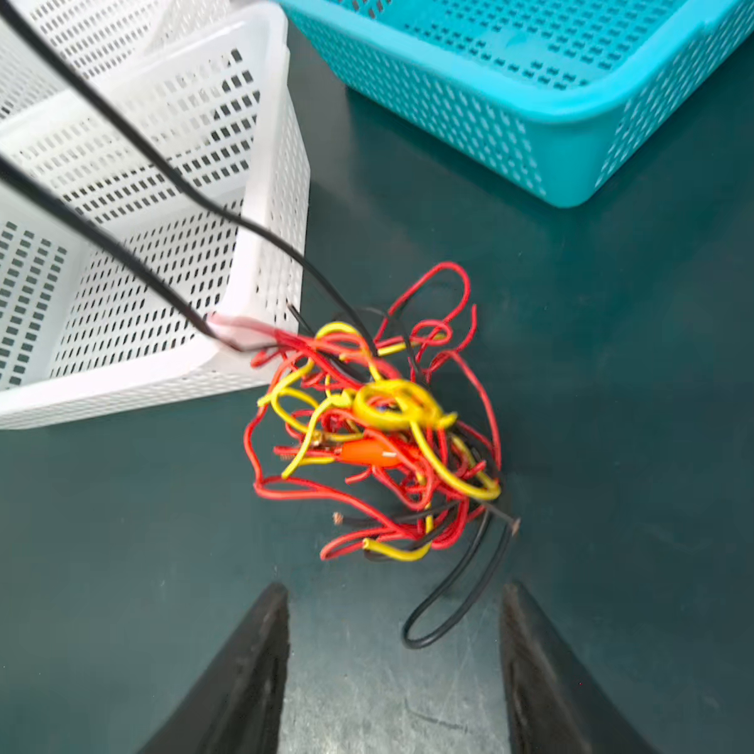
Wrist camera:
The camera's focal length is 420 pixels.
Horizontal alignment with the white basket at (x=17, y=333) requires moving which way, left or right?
left
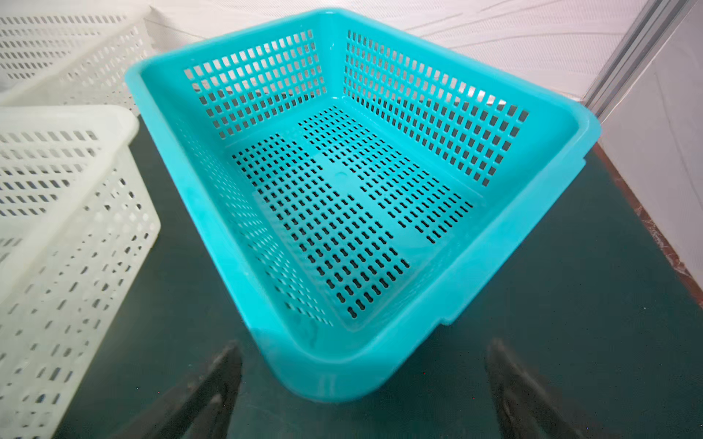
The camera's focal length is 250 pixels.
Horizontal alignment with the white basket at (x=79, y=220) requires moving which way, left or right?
left
